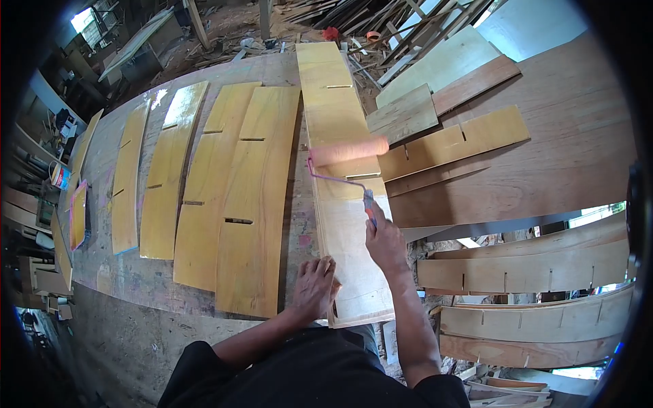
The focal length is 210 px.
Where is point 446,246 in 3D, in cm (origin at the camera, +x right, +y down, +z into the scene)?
(93.8, 25.9, 139.0)

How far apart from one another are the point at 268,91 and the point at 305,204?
0.511 meters

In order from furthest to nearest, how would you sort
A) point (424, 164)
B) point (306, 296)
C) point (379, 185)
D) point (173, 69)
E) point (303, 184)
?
1. point (173, 69)
2. point (424, 164)
3. point (303, 184)
4. point (379, 185)
5. point (306, 296)

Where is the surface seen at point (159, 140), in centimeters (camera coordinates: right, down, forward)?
(-74.7, -32.9, 68.8)

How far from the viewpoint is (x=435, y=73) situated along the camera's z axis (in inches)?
42.62

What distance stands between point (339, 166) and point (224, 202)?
0.383 m

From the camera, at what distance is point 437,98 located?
1041 millimetres

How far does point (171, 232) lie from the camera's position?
60.1 cm

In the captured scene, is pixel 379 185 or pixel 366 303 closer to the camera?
pixel 366 303

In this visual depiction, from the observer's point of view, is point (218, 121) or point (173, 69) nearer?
point (218, 121)

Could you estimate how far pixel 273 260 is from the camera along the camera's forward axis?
1.954 feet

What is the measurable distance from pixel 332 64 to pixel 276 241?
0.747m

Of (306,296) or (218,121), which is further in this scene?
(218,121)

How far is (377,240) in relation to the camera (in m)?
0.421

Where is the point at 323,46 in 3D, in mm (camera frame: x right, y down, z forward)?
(-3, -779, 756)

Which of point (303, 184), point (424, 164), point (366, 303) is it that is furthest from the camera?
point (424, 164)

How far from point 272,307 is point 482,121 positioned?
128.3 centimetres

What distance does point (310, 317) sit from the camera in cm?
42.4

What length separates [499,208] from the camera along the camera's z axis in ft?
2.552

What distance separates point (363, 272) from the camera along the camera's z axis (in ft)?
1.781

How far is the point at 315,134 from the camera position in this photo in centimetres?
64.1

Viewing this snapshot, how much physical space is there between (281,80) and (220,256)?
762 millimetres

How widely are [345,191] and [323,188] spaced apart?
0.210 feet
